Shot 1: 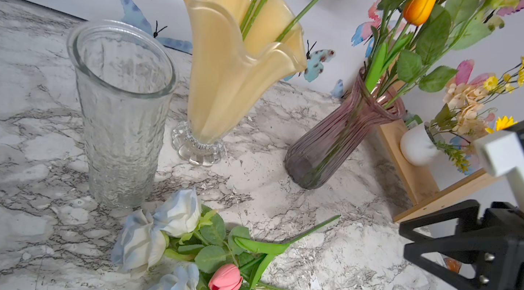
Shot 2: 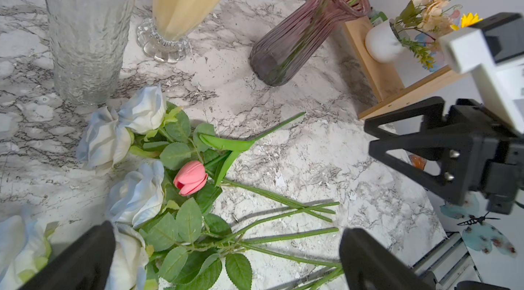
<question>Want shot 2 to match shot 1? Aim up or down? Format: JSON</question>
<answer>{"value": "up"}</answer>
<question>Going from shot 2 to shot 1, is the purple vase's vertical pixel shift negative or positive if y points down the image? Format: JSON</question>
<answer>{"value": "positive"}</answer>
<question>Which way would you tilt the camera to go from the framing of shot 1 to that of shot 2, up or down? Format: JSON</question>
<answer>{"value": "down"}</answer>
